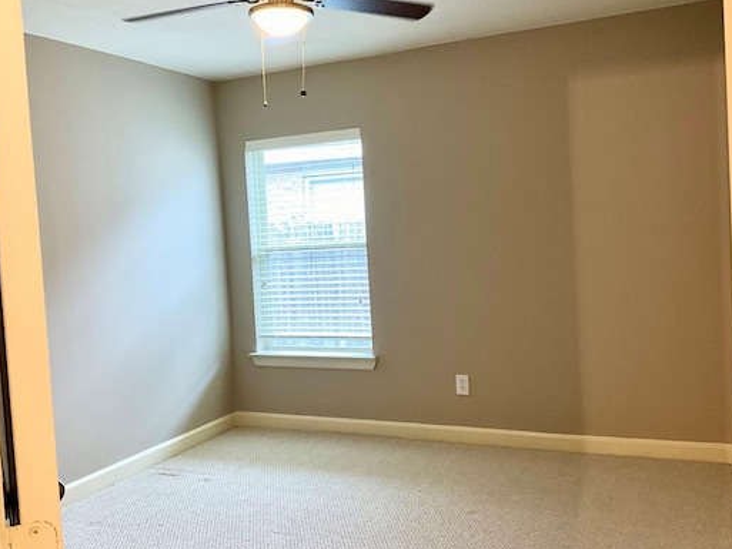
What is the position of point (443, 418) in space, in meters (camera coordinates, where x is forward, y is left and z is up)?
(4.56, -0.47, -0.87)

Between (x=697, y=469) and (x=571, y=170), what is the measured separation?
5.46ft

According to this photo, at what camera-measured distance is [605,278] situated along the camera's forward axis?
160 inches

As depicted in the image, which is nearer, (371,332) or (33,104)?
(33,104)

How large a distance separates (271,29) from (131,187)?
6.16ft

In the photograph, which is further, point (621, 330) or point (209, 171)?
point (209, 171)

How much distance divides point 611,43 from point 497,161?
0.85 metres

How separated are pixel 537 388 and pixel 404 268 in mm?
1041

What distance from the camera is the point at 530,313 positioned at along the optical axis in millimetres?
4246

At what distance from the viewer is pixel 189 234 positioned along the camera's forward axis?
4753mm

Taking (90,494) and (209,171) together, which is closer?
(90,494)

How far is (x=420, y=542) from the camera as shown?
123 inches

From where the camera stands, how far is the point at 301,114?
4.77m

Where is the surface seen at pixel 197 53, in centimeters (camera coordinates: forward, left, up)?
(423, 96, 126)

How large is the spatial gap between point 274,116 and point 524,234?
1809mm

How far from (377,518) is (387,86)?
8.18 feet

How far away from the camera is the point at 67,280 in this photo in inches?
150

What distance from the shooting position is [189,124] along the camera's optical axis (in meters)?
4.77

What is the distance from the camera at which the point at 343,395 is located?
15.8ft

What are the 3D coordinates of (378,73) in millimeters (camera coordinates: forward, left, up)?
(4519, -78, 1221)

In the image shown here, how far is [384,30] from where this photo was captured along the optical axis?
395cm
